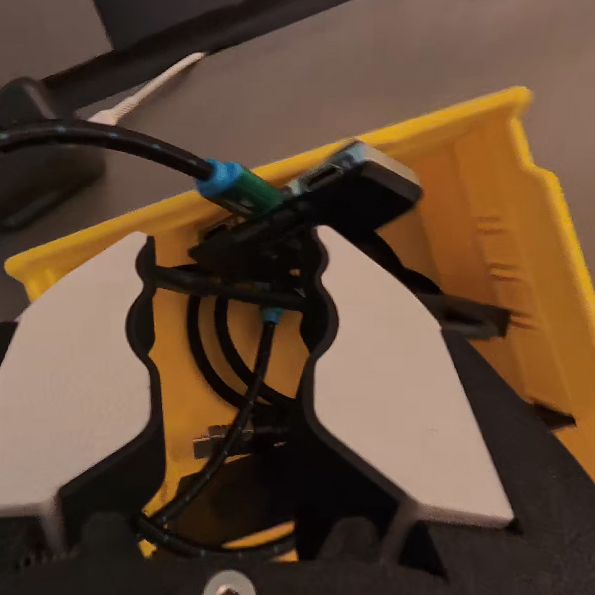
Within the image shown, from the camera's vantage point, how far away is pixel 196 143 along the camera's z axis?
271mm

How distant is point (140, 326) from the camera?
96 millimetres

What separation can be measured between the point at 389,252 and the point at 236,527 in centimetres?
16.4

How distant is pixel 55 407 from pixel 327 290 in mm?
58

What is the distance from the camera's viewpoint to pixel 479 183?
0.754ft

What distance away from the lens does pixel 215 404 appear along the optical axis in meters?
0.288

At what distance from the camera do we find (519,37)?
29.1 cm

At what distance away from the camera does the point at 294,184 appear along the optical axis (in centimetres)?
18.0

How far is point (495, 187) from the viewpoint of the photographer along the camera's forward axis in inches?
8.71

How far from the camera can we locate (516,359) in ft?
0.839

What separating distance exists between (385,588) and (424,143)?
19.1 centimetres

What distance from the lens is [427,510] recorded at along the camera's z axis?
6.7 centimetres

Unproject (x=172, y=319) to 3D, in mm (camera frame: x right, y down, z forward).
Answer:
(-76, 12, 277)

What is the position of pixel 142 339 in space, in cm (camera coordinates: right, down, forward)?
(-3.3, 0.9, 9.8)

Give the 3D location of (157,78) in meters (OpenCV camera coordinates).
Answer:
(-0.080, -0.124, 0.254)
